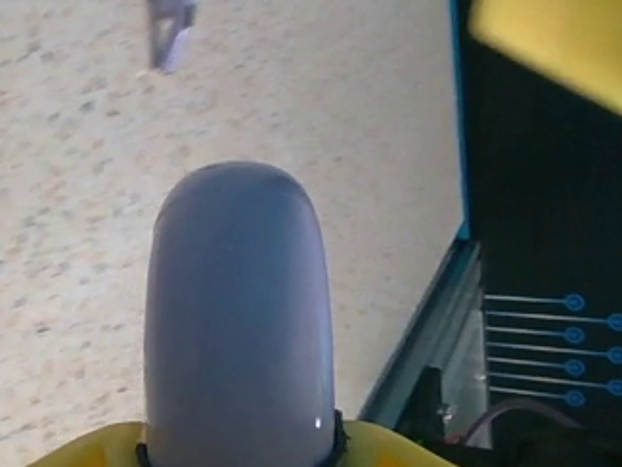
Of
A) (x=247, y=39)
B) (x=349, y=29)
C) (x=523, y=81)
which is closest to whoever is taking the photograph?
(x=247, y=39)

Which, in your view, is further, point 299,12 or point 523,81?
point 523,81

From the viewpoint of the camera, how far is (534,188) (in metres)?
0.729

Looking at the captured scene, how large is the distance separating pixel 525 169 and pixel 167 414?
0.690 meters

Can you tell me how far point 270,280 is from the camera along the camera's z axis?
0.252 ft

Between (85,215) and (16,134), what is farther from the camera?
(85,215)

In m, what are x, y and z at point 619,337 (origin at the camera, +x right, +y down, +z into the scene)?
(0.295, 0.099, 0.756)

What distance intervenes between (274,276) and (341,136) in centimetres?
33.5

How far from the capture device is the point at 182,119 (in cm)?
26.0

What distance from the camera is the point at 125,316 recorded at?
233 millimetres

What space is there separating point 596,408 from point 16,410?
713 millimetres

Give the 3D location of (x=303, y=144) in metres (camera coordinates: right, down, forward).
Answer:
(-0.004, -0.043, 0.360)

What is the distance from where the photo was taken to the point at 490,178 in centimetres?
74.0

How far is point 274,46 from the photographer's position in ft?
1.074

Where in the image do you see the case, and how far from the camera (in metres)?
(234, 332), 0.074 metres

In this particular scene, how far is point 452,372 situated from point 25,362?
525 millimetres

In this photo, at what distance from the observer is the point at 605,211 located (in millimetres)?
715

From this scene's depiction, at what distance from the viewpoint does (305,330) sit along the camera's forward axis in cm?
7.8
